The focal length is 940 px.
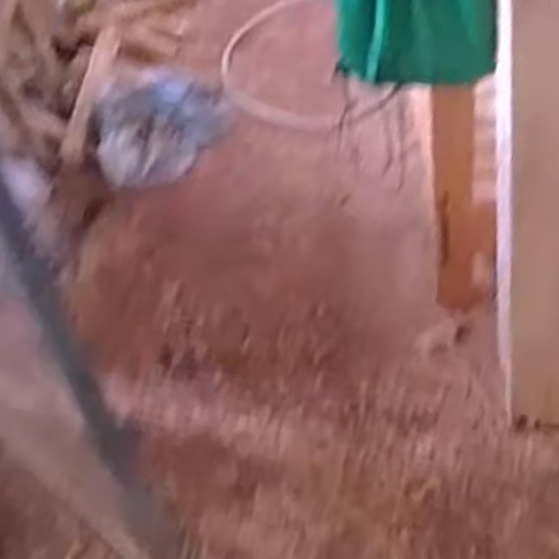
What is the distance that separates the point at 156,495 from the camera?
1.709m

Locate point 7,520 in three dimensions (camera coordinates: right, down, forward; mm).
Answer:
(-441, 393, 1725)

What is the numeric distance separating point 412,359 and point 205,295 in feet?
1.486

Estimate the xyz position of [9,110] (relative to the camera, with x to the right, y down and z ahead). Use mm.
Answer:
(-579, -373, 2140)

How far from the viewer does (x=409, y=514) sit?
164.1cm

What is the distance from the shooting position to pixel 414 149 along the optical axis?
2153 millimetres

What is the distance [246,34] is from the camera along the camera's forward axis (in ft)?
8.438

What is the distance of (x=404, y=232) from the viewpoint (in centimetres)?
202.0

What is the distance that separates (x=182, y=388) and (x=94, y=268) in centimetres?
38.4

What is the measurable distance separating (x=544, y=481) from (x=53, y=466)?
846 millimetres

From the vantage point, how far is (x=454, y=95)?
1509 mm

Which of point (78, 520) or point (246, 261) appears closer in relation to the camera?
point (78, 520)

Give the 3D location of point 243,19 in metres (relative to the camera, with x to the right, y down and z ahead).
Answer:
(-0.101, -0.725, 2.612)

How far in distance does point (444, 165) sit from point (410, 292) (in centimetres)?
36.5

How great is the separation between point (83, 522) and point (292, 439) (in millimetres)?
367

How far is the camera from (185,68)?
8.105 feet

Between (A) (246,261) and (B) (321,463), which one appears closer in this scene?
(B) (321,463)

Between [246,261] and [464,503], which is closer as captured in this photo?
[464,503]

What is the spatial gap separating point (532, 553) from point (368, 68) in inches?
32.95

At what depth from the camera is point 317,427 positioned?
1774mm

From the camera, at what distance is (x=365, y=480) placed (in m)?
1.697
